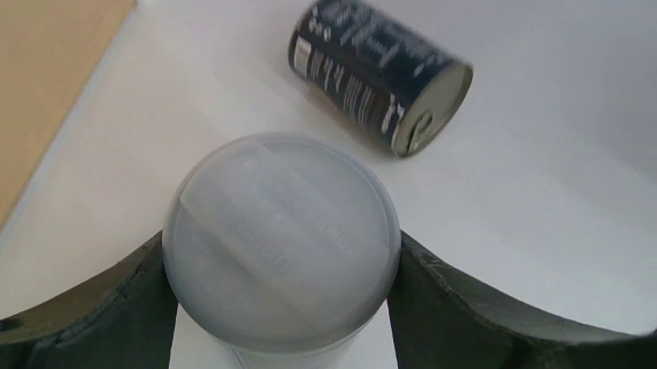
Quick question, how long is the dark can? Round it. about 12 cm
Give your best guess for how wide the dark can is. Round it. about 7 cm
